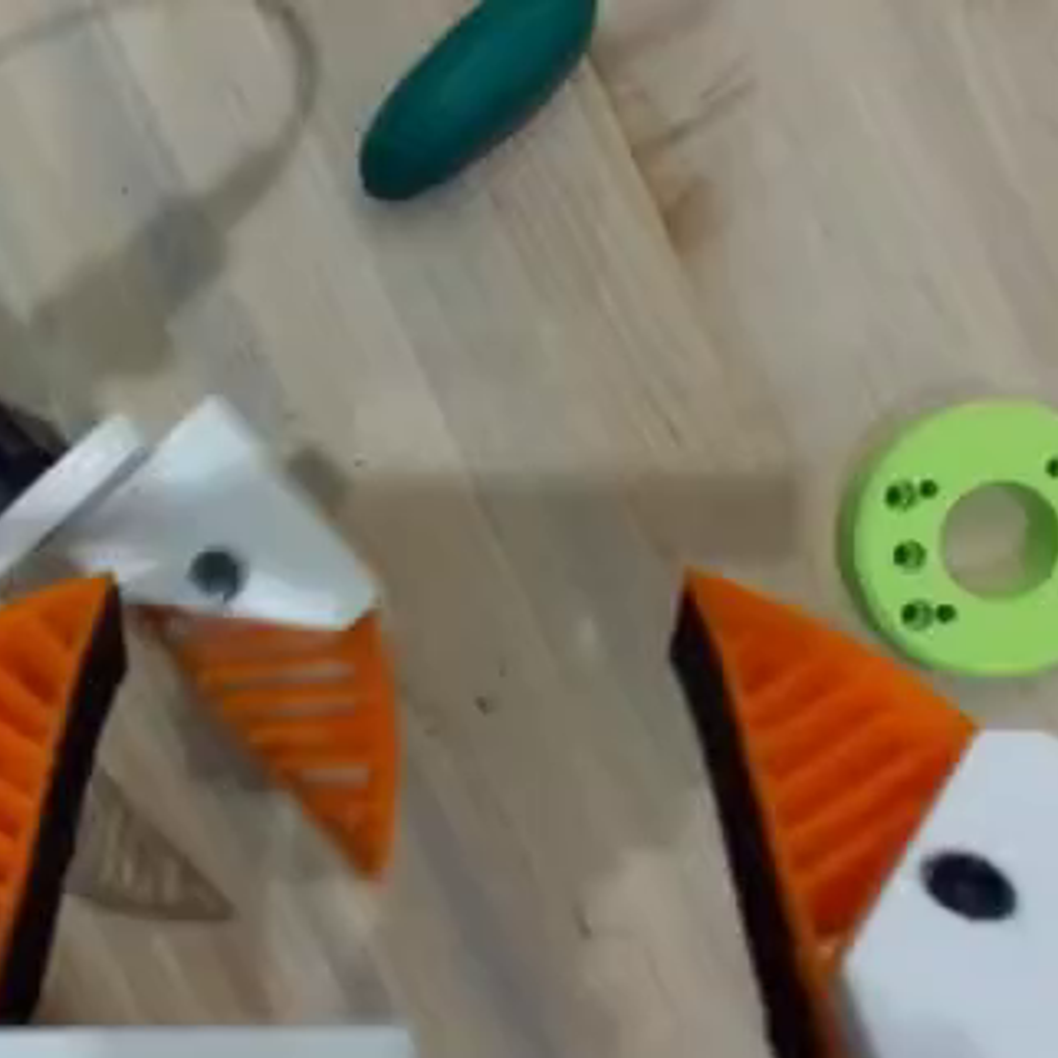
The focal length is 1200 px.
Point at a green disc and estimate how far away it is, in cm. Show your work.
Position in the image: (1016, 629)
Edge pixels: (990, 402), (990, 675)
Size in pixels = 675 - 402 = 273 px
Physical size ≈ 8.8 cm
Depth = focal length × physical size / size in pixels = 1200 × 8.8 / 273 = 38.7 cm
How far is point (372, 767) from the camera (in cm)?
25.2
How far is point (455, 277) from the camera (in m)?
0.40
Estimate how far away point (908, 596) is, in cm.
38.5
